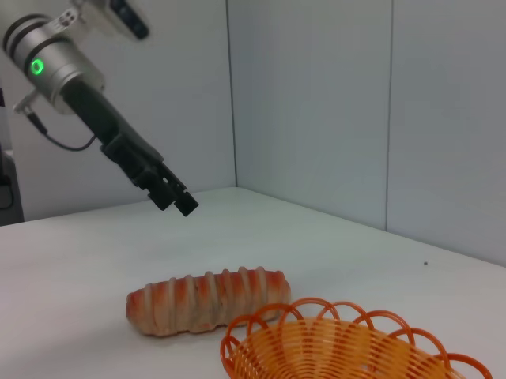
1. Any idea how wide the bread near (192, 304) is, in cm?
4.6 centimeters or so.
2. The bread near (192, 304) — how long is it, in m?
Probably 0.143 meters.
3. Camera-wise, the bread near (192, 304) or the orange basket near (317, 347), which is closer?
The orange basket, by the look of it.
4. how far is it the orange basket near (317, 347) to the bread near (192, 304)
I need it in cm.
They're about 11.4 centimeters apart.
